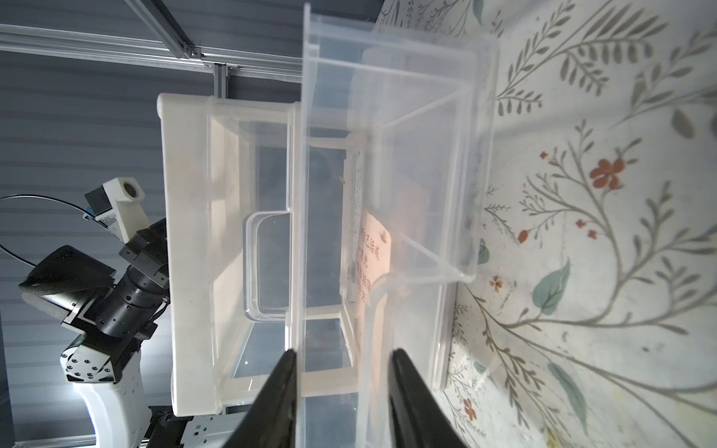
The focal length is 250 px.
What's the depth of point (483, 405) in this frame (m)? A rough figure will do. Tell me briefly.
Looks like 0.18 meters.

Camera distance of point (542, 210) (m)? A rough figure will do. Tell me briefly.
Depth: 0.14 meters.

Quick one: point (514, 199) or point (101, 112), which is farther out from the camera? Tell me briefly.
Point (101, 112) lies farther out.

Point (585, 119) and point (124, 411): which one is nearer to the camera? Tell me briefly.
That's point (585, 119).

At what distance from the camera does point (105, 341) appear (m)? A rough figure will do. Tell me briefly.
Depth: 0.31 meters.

